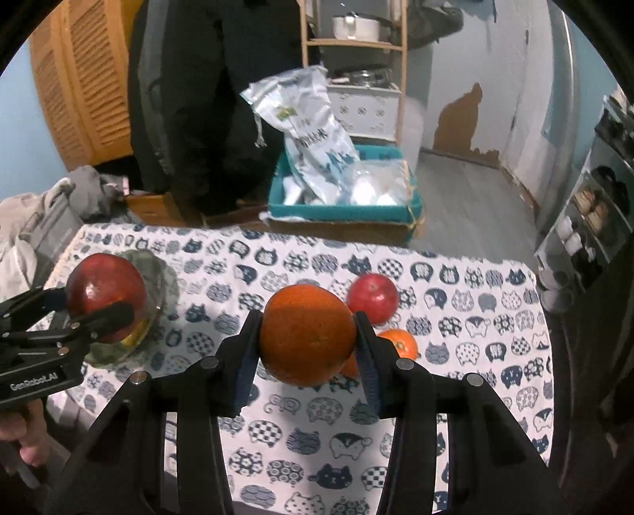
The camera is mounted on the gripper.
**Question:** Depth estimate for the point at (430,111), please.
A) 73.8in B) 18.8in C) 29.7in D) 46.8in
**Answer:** D

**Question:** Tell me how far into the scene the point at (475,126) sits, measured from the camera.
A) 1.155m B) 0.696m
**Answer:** A

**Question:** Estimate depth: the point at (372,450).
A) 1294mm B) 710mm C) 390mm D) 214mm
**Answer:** D

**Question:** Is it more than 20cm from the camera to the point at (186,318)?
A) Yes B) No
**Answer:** A

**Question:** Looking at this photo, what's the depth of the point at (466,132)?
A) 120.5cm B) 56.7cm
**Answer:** A

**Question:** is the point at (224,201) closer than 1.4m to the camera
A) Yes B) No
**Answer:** A

